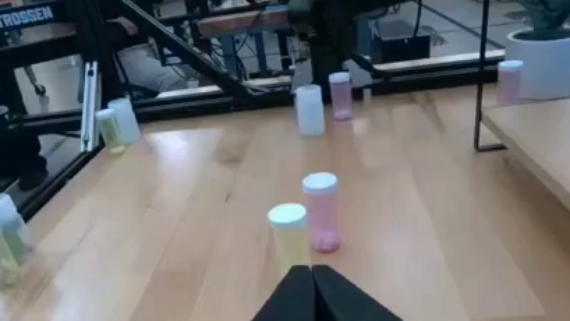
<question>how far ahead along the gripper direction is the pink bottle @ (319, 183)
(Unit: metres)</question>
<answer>0.235 meters.</answer>
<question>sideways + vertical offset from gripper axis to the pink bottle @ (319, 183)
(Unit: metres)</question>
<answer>Right 0.024 meters; down 0.052 meters.</answer>
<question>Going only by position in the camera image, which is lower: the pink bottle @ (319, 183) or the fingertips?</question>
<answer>The fingertips.</answer>
